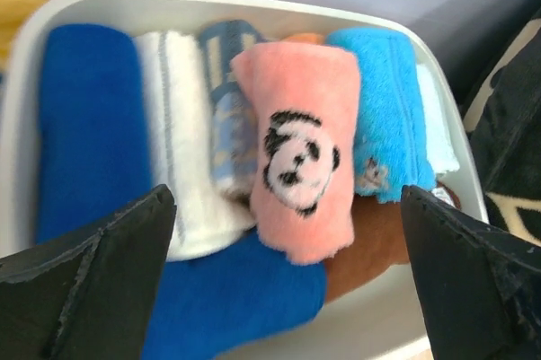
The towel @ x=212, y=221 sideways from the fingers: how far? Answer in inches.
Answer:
1.9 in left
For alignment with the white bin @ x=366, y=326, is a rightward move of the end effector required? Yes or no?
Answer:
Yes
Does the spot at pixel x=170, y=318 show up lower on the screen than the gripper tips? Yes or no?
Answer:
Yes
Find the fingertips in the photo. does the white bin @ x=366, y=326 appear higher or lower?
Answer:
Lower
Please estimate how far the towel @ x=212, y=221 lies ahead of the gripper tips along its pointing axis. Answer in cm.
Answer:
4.6 cm
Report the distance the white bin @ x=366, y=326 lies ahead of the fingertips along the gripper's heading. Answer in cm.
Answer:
0.6 cm
